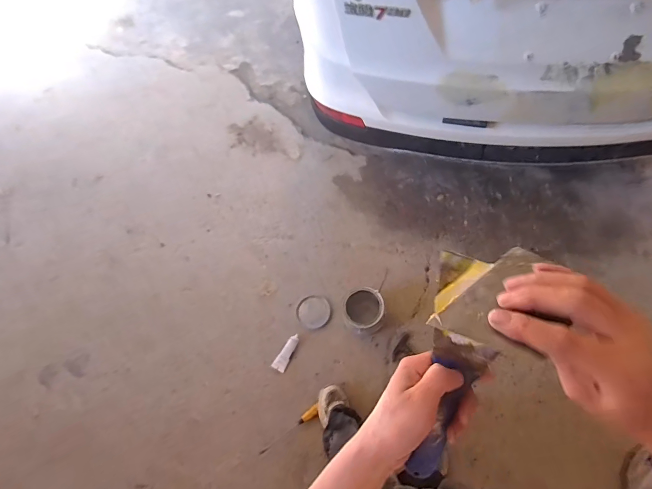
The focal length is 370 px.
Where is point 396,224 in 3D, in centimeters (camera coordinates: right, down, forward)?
(34.1, -9.6, 174.5)

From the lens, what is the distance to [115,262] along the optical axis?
1.871 m

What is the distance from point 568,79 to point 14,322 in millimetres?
2311

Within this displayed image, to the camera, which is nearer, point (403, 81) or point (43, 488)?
point (403, 81)

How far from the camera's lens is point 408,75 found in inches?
44.47

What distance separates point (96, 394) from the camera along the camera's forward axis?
1.571 metres

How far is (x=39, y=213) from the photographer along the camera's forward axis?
6.771 feet

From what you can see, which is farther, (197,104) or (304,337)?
(197,104)

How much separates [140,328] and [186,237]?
45.1 cm

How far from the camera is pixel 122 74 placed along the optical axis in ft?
8.137

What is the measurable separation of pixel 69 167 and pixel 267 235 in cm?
118.6

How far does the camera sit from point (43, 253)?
1.921m

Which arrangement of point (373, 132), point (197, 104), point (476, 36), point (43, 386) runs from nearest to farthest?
1. point (476, 36)
2. point (373, 132)
3. point (43, 386)
4. point (197, 104)

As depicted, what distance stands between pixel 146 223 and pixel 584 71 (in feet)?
6.228

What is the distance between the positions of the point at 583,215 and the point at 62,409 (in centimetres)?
239.9

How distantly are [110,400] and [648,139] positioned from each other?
2.202 metres

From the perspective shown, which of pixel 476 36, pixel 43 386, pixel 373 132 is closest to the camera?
pixel 476 36

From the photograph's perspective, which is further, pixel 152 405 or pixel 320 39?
pixel 152 405

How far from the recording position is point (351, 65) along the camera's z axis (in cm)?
117.4

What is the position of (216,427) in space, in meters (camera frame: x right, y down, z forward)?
(-0.402, 0.690, 1.453)

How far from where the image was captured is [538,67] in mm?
1002

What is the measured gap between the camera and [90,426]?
1534mm

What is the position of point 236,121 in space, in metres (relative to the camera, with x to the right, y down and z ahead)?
(-0.490, -0.688, 2.143)
